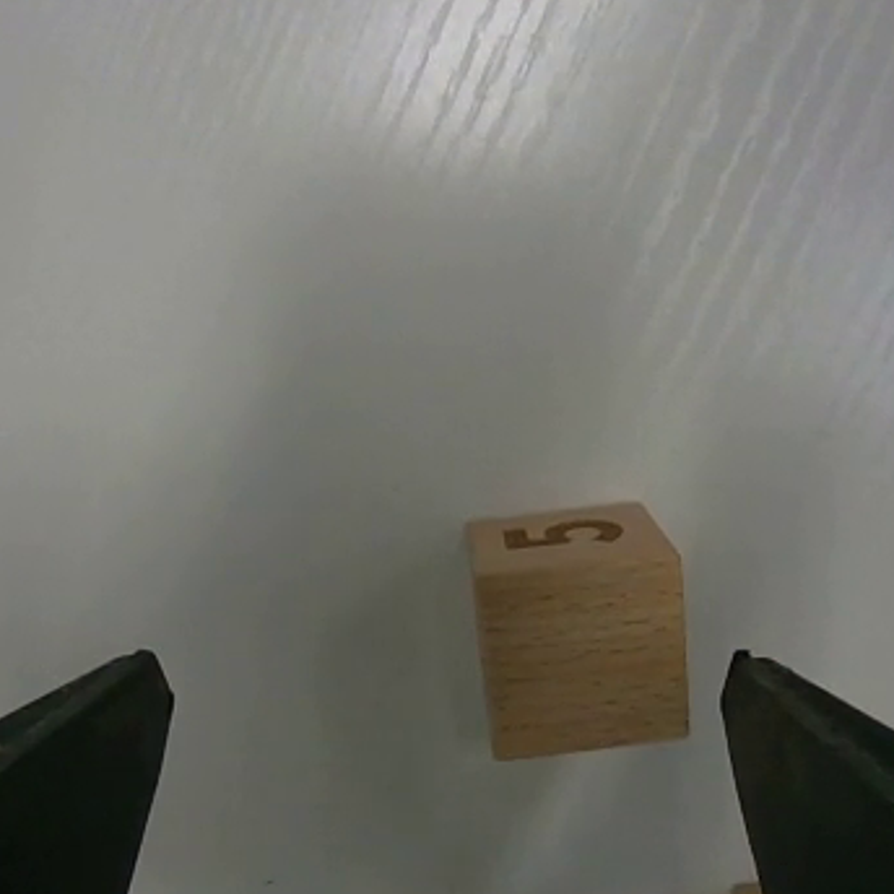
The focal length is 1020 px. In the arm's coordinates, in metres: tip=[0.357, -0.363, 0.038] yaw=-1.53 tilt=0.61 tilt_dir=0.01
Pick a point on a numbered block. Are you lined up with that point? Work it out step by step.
Numbered block: at (575, 586)
Going straight down, the gripper lands at: (443, 624)
Offset right in the picture ≈ 0.020 m
Offset up in the picture ≈ 0.015 m
Picture right, in the arm's axes = (cos(yaw), sin(yaw)) = (cos(-1.53), sin(-1.53)) = (0.041, -0.999)
Picture up, in the arm's axes = (-sin(yaw), cos(yaw)) = (0.999, 0.041)
Move = offset right × picture right + offset up × picture up = 0.020 × (0.041, -0.999) + 0.015 × (0.999, 0.041) = (0.016, -0.019) m
Target = tip + move = (0.357, -0.363) + (0.016, -0.019) = (0.373, -0.382) m
Distance to move = √(0.016² + (-0.019)²) = 0.025 m
Lined up (within 0.02 m)? 0.025 ≥ 0.02, so no
